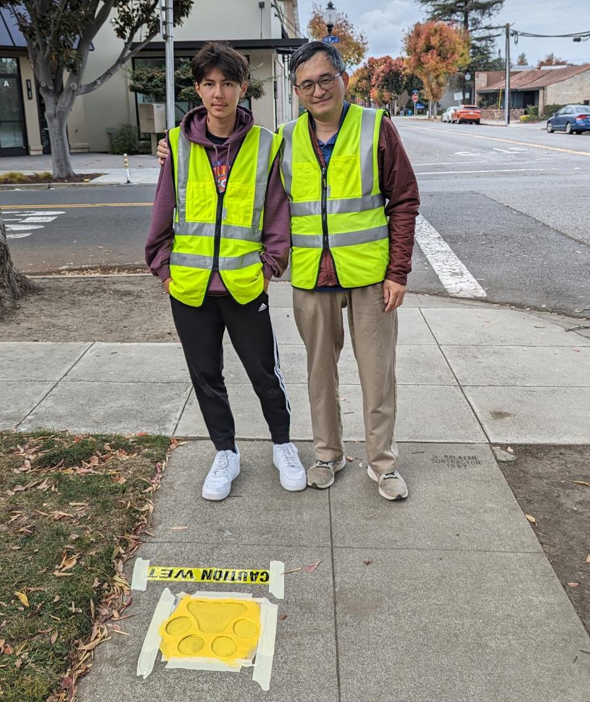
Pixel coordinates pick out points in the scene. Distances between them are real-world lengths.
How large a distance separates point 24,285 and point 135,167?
16.0m

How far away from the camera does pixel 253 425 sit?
167 inches

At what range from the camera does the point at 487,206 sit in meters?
12.8

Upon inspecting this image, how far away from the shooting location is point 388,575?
112 inches

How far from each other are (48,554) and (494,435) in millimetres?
2470

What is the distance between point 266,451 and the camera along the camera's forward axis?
392 cm

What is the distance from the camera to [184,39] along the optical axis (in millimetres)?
27922

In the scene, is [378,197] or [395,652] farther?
[378,197]

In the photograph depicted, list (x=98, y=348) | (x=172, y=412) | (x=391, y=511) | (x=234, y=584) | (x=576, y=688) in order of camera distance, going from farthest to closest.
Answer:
(x=98, y=348) → (x=172, y=412) → (x=391, y=511) → (x=234, y=584) → (x=576, y=688)

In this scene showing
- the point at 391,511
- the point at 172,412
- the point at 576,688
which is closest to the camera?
the point at 576,688

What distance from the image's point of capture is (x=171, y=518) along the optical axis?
328cm

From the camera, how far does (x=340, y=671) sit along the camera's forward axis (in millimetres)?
2366

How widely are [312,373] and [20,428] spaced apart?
6.18ft

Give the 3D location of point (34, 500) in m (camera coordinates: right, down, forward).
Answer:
(-1.25, 0.71, 3.38)

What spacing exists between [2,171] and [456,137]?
21.3 meters

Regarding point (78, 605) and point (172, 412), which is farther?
point (172, 412)

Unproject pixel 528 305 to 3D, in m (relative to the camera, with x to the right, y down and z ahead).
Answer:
(2.34, -0.45, 7.03)

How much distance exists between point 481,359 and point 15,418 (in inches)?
131

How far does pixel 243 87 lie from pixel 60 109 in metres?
16.3

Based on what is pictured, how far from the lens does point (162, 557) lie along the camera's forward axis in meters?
2.99

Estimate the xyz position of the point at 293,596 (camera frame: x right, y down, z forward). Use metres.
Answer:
(-0.01, 0.95, 2.73)

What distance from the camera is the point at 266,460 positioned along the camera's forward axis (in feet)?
12.5

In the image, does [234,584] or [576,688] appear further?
[234,584]
